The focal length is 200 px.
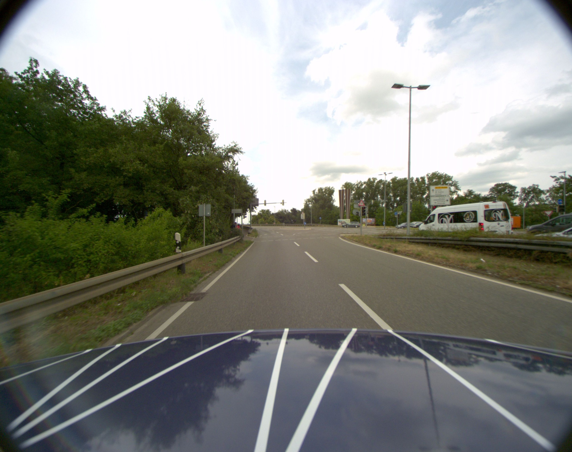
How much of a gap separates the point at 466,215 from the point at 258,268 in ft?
45.7

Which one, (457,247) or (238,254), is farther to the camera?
(238,254)

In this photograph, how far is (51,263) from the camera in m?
4.37

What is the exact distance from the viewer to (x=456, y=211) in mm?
13806

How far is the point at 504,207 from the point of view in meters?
12.2

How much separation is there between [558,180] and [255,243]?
51.8 meters

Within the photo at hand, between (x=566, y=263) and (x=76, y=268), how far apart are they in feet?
40.7

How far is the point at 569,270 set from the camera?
207 inches

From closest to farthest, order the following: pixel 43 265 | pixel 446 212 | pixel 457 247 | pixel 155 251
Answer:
pixel 43 265 → pixel 155 251 → pixel 457 247 → pixel 446 212

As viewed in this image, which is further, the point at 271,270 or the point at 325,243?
the point at 325,243

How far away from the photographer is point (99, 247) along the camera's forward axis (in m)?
5.36

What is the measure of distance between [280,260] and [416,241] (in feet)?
27.0

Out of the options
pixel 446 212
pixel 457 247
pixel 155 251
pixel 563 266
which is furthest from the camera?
pixel 446 212

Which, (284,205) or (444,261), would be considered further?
(284,205)

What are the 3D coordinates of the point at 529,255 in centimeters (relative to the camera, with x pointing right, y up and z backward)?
(767, -88, -636)

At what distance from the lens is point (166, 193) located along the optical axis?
13.7m

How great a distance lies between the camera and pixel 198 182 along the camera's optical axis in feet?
46.0

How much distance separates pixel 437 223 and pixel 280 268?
14.1 m

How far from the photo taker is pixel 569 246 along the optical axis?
17.4 ft

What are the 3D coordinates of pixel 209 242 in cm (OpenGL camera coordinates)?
(-436, -81, -1137)

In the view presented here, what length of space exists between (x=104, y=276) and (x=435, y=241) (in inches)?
534

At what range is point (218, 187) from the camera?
15.4m

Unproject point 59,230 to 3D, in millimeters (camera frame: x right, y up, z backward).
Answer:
(-5365, -61, -4729)
